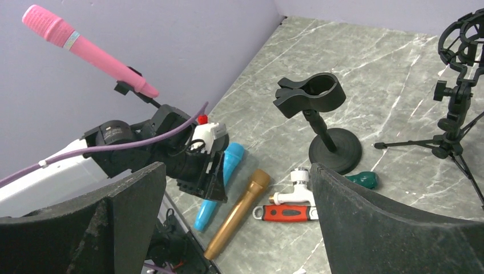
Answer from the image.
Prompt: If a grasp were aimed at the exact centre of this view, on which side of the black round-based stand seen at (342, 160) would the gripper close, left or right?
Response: left

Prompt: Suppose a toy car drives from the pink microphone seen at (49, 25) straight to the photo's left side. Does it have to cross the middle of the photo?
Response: no

